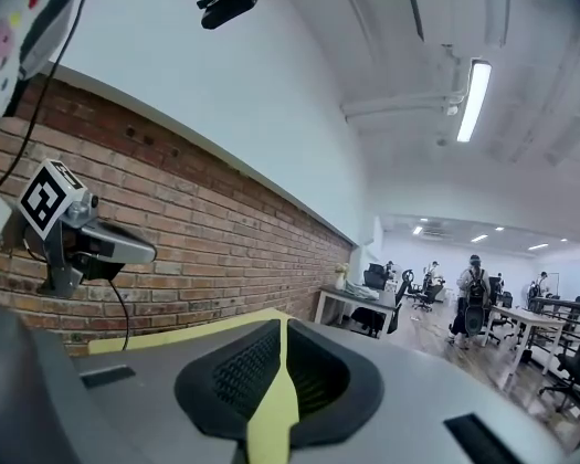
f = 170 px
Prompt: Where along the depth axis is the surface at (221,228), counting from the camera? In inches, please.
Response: I'd estimate 31.1in.

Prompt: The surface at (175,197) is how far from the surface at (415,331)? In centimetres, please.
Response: They're about 402.7cm apart.

